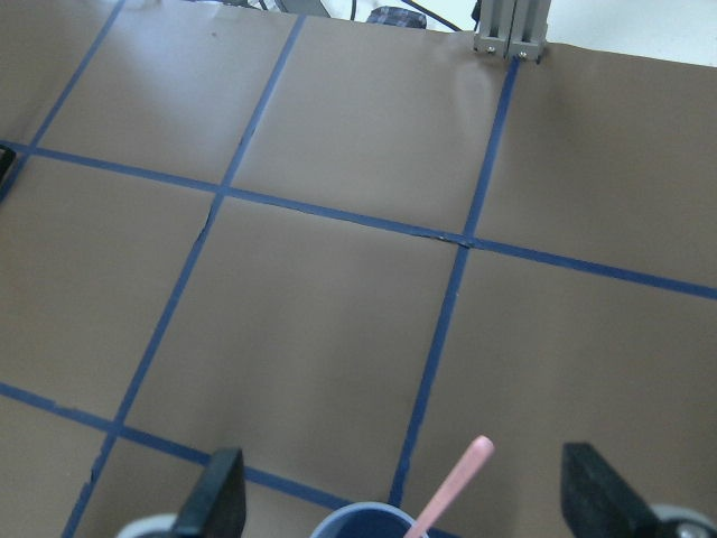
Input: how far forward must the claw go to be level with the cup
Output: approx. 146 mm
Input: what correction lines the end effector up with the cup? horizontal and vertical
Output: left 11 mm / down 113 mm
